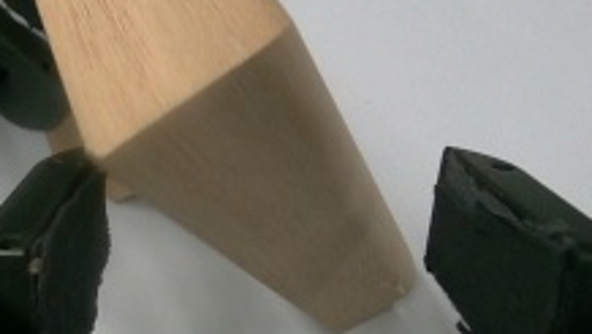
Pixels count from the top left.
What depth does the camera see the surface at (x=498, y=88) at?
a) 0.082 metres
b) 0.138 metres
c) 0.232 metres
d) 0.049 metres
c

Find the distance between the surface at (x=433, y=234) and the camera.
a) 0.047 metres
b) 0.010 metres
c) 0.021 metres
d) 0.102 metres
d

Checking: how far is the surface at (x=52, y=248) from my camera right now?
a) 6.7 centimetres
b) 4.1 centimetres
a

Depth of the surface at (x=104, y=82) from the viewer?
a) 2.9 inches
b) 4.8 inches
a

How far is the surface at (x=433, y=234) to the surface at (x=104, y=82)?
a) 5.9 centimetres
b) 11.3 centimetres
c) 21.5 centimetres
a

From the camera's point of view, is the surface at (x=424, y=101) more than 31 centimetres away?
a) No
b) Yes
a

